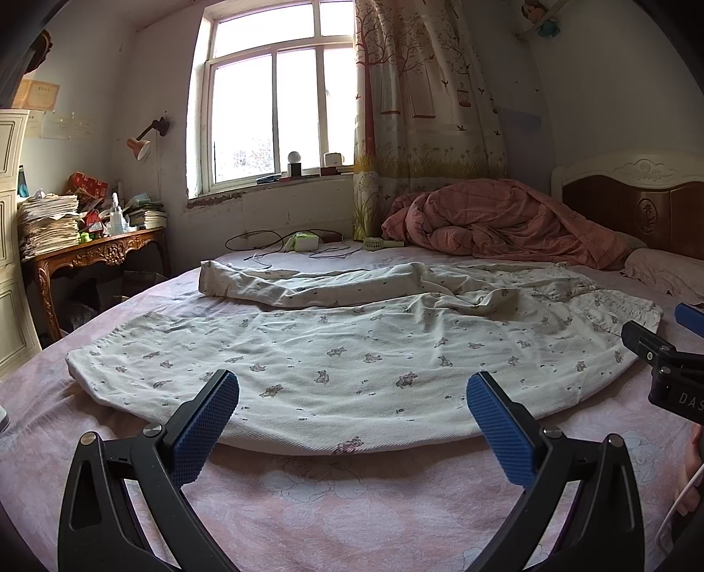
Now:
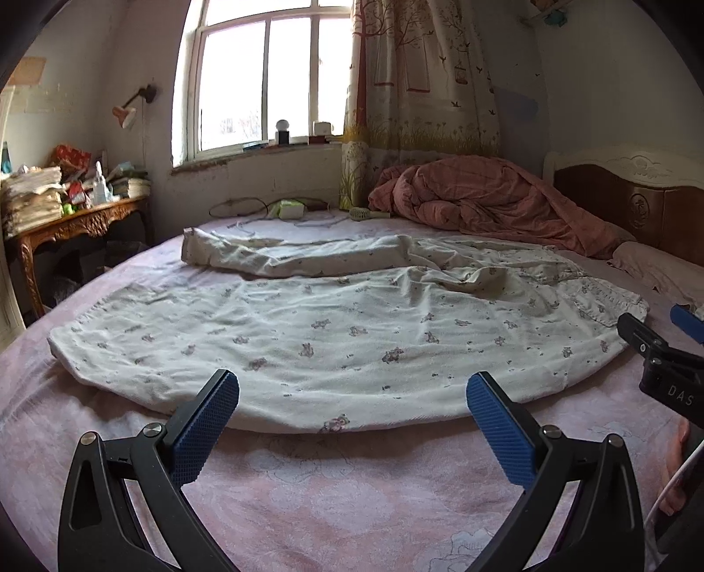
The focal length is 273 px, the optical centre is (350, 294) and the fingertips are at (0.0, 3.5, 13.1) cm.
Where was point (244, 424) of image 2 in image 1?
[259, 446]
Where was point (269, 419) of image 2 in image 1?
[284, 441]
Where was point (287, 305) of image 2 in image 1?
[303, 334]
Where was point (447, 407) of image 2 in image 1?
[459, 427]
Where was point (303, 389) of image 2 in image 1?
[318, 413]
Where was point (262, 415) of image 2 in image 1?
[277, 438]
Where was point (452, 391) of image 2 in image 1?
[465, 412]
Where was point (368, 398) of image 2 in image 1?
[381, 421]
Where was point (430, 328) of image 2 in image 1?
[444, 352]
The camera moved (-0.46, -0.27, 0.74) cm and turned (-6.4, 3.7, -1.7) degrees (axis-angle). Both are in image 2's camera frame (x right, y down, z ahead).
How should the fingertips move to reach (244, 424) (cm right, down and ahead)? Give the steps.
Same point in image 1: (259, 446)
Lens distortion: too large to triangulate
Estimated depth ≈ 15.6 cm
Right of the camera ≈ -7.1 cm
Down from the camera ≈ 8.6 cm
From the fingertips = (right, down, depth) − fingertips = (-7.1, 8.6, 15.6) − (0.0, 3.5, 13.1) = (-7.1, 5.1, 2.5) cm
Between the fingers? no
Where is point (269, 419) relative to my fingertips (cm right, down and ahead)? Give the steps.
Same point in image 1: (284, 441)
Lens distortion: too large to triangulate
Estimated depth ≈ 15.8 cm
Right of the camera ≈ -5.3 cm
Down from the camera ≈ 8.1 cm
From the fingertips = (right, down, depth) − fingertips = (-5.3, 8.1, 15.8) − (0.0, 3.5, 13.1) = (-5.3, 4.6, 2.7) cm
Between the fingers? no
